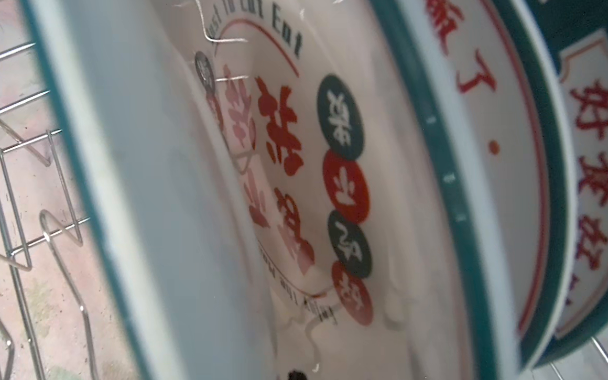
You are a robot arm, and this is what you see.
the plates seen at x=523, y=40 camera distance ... 8.1 cm.
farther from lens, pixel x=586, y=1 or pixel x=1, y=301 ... Pixel x=1, y=301.
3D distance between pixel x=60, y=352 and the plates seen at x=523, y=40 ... 26.1 cm.
